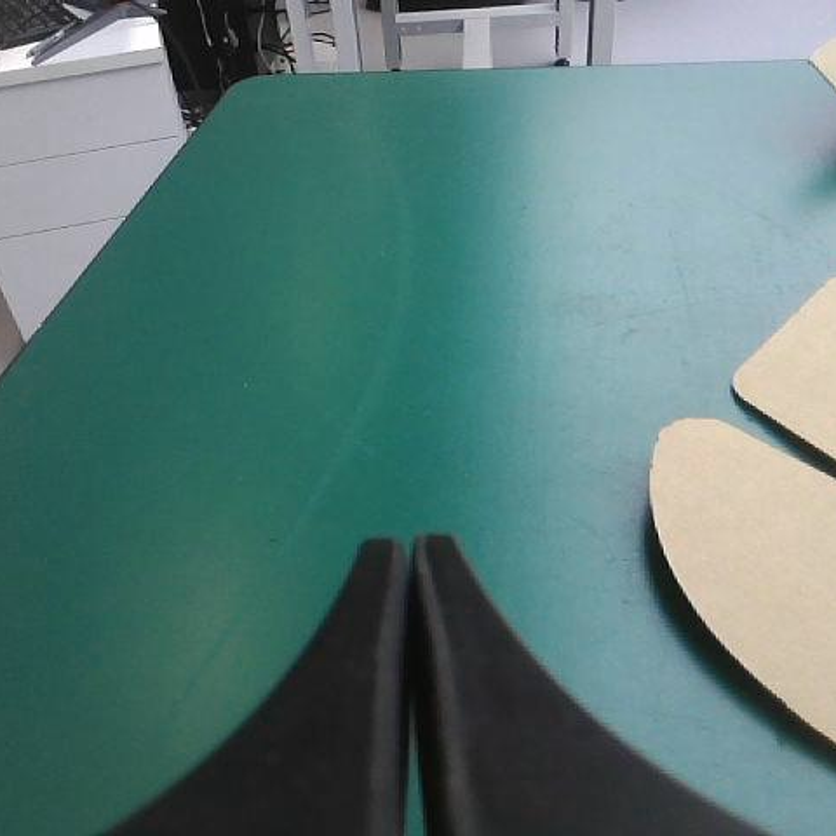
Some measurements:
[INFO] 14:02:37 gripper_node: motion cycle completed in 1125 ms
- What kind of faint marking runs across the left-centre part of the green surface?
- A faint, pale curved line runs across it.
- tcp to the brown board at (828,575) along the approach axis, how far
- 0.162 meters
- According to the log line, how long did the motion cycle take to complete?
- 1125 ms
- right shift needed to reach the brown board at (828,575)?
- Yes
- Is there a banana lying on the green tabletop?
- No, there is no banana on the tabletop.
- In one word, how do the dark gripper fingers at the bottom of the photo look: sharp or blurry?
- Blurry
